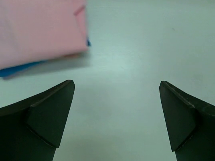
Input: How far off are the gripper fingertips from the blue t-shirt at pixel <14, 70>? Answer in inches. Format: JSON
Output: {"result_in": 12}
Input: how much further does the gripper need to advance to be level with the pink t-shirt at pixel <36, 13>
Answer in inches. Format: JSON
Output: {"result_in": 8}
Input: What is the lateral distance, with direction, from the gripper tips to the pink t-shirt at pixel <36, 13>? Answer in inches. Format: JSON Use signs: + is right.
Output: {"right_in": -6}
